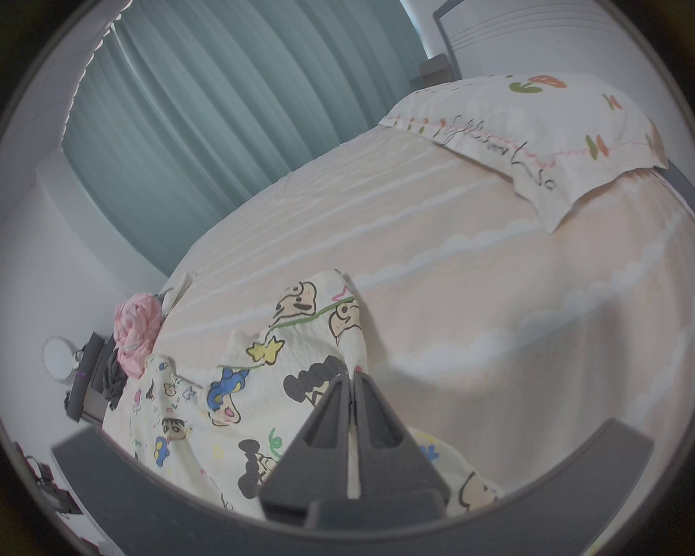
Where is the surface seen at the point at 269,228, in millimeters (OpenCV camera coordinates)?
(-170, -109, 386)

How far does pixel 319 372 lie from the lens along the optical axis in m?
0.099

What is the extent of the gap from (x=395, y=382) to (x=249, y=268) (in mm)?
289

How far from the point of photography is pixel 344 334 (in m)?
0.110

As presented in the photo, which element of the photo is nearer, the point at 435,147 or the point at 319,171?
the point at 435,147

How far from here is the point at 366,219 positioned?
218 mm

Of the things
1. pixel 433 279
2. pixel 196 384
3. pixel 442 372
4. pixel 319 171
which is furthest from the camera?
pixel 319 171

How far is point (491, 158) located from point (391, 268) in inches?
6.77

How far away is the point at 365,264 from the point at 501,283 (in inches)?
4.32

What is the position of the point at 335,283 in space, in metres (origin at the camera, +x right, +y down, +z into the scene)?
(-0.008, 0.003, 0.140)

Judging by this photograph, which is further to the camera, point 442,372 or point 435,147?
point 435,147

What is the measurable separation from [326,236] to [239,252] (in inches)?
10.65

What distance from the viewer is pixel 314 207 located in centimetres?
32.8

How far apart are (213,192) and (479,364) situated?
5.634 ft

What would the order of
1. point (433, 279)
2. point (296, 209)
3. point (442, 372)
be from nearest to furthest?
point (442, 372) → point (433, 279) → point (296, 209)

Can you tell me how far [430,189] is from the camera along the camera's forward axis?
198mm

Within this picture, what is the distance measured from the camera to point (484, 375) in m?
0.075

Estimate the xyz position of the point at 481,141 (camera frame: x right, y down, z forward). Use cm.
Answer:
(15.4, -15.6, 15.4)

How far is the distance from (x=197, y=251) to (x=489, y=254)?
1.174 metres

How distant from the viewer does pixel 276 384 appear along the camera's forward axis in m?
0.102

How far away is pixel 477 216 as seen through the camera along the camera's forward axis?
5.52 inches

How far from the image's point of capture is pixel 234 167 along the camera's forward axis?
3.532ft

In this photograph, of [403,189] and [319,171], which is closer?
[403,189]
